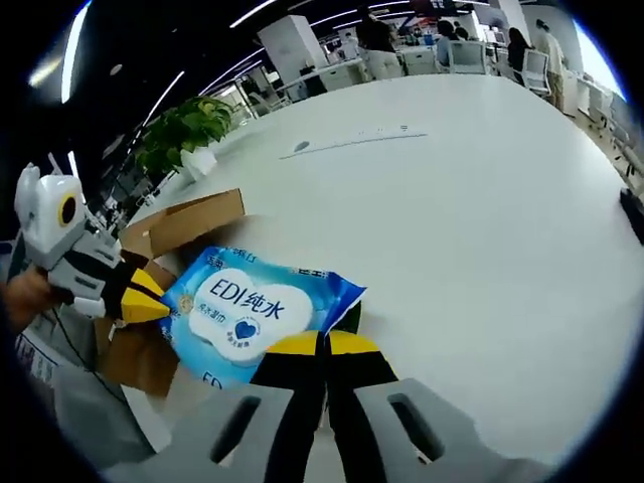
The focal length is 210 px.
- From where this photo was taken, how far away is the brown box at <181, 221>?
- Around 199mm.
- From where this photo was taken, how far away is the potted plant at <186, 126>?
- Around 488mm.
- From where this photo was taken, how far away is the bench at <483, 201>?
- Around 170mm.
- From where this photo was taken, how far away is the spot at pixel <259, 102>?
- Around 4430mm.
- From where this photo was taken, how far away is the spot at pixel <474, 122>?
- Around 262mm.
- From where this photo was taken, how far away is the spot at pixel <392, 225>?
- Around 198mm.
- How far away from the viewer does the spot at pixel <273, 292> sit?
- Around 146mm.
- Seen from the camera, which is farther off, the spot at pixel <466, 274> or the spot at pixel <309, 224>?
- The spot at pixel <309, 224>.
